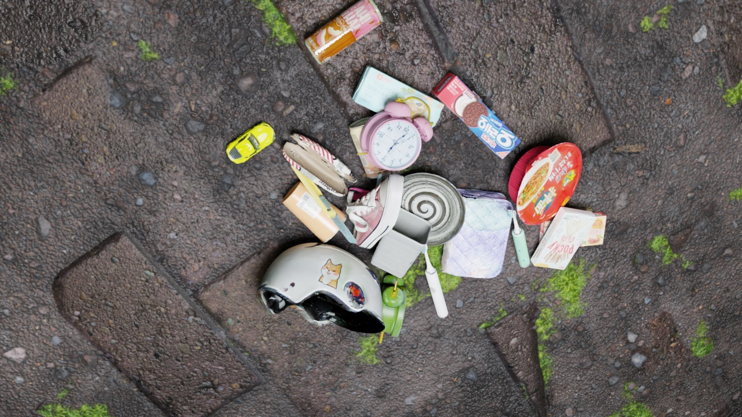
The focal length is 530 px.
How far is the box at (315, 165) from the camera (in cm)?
108.4
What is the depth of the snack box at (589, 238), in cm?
125.0
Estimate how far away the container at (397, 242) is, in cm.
114.1
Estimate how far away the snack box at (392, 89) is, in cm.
106.6
